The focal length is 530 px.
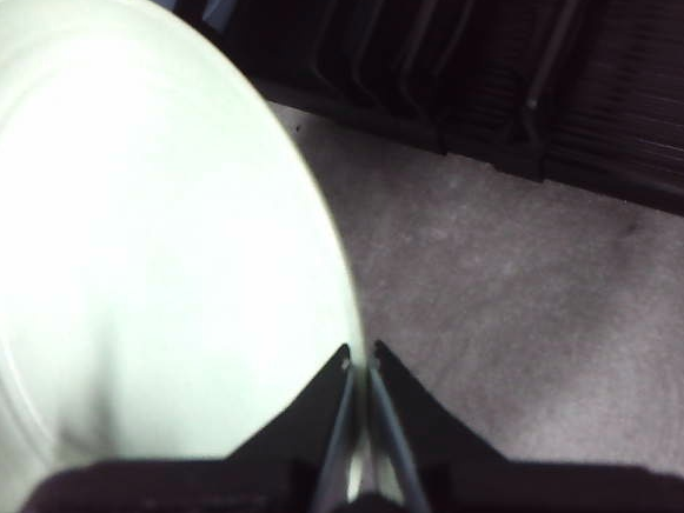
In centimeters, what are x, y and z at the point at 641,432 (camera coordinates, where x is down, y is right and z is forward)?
(7.5, 12.7, 22.2)

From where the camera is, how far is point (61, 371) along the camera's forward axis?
8.07 inches

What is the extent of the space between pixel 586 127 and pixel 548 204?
0.038 meters

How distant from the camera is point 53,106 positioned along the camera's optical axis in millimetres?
171

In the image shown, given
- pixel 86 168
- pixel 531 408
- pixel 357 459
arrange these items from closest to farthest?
pixel 357 459 → pixel 86 168 → pixel 531 408

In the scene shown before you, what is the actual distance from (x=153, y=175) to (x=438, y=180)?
0.158 meters

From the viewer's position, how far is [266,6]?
12.93 inches

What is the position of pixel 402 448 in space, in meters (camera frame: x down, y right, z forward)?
(0.030, 0.009, 0.083)

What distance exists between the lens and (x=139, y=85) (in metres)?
0.152

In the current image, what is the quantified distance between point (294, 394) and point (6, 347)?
0.422 ft

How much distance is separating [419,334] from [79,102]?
0.184 m

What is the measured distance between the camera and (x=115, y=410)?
0.647 ft

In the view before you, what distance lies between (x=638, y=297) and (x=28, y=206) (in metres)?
0.244

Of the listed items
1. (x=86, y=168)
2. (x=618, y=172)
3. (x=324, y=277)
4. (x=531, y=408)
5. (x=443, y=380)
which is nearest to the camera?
(x=324, y=277)

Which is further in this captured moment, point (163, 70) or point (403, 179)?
point (403, 179)

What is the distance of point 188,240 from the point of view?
0.166 meters

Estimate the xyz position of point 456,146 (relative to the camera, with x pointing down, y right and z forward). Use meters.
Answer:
(-0.055, 0.057, 0.263)

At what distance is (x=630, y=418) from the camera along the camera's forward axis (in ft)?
0.735

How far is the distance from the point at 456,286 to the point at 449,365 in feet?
0.131

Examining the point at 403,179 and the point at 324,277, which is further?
the point at 403,179

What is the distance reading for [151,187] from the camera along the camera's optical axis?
167mm

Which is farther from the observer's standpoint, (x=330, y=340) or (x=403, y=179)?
(x=403, y=179)

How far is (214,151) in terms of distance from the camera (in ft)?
0.481
